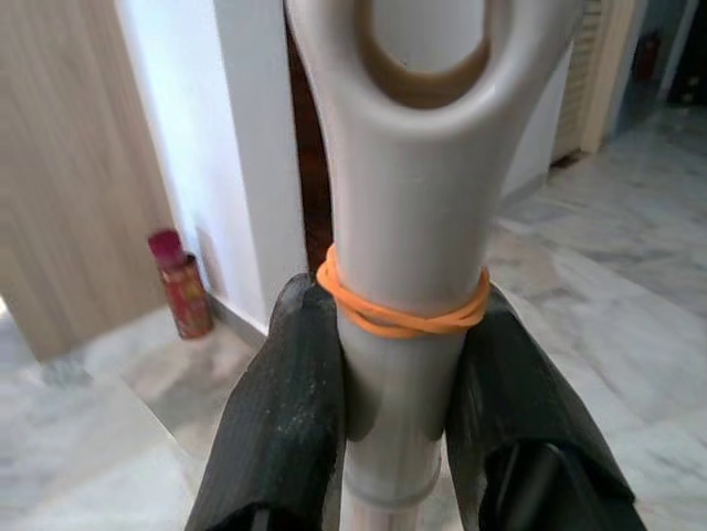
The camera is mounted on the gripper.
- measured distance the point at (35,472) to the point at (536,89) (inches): 46.4
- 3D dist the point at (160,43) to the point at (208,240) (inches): 18.3
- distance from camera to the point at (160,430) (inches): 39.0
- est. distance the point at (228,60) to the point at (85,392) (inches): 33.7
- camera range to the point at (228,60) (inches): 32.5
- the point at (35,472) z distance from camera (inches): 36.2
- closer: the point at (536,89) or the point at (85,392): point at (536,89)
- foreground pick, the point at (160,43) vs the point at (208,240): point at (160,43)
